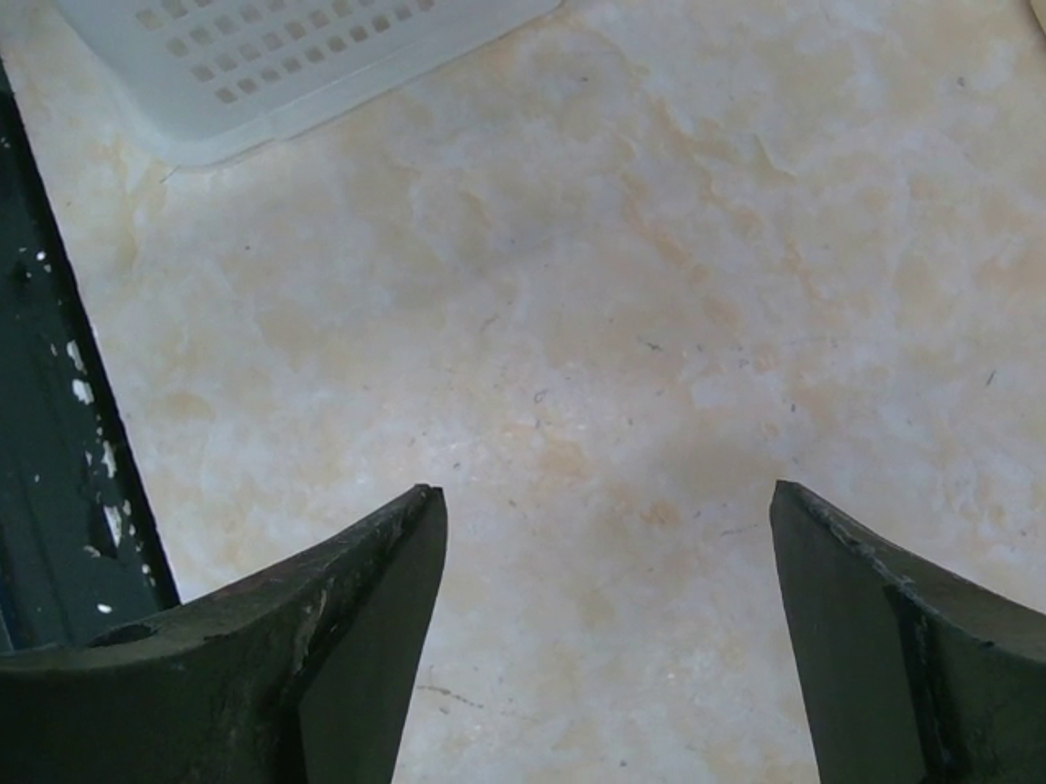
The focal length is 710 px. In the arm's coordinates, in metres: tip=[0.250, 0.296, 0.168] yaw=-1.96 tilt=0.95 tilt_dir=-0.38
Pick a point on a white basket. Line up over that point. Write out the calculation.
White basket: at (236, 69)
Where the gripper would land: (615, 477)
Gap right in the picture ~ -0.156 m
Gap up in the picture ~ 0.165 m
Picture right, in the arm's axes = (cos(yaw), sin(yaw)) = (cos(-1.96), sin(-1.96)) = (-0.379, -0.925)
Picture up, in the arm's axes = (-sin(yaw), cos(yaw)) = (0.925, -0.379)
Move = gap right * picture right + gap up * picture up = -0.156 * (-0.379, -0.925) + 0.165 * (0.925, -0.379) = (0.212, 0.082) m
New position = tip + move = (0.250, 0.296) + (0.212, 0.082) = (0.462, 0.378) m
Length of the move = sqrt(0.212**2 + 0.082**2) = 0.227 m
Lined up before the move (within 0.02 m)? 0.227 >= 0.02, so no
